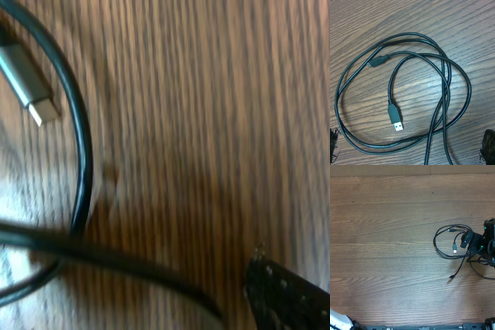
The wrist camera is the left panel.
the silvery plug @ (24, 84) left or right of hand ... left
the silvery plug @ (24, 84) offset from the fingertips along pointing direction (cm) ... 3.1
the silvery plug @ (24, 84) vertical displacement from gripper boresight, wrist camera (cm; positive means up) ... 5.3
